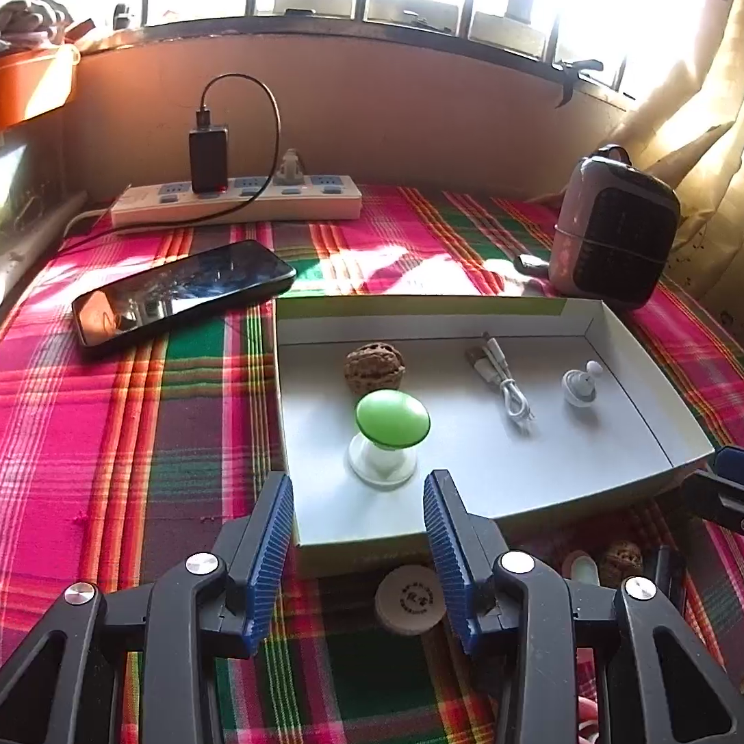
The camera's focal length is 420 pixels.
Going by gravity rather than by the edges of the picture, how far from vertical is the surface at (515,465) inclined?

89°

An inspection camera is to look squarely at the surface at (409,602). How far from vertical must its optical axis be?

3°

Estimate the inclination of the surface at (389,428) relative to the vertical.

85°

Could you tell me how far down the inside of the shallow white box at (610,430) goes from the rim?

3cm

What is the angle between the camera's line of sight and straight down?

47°

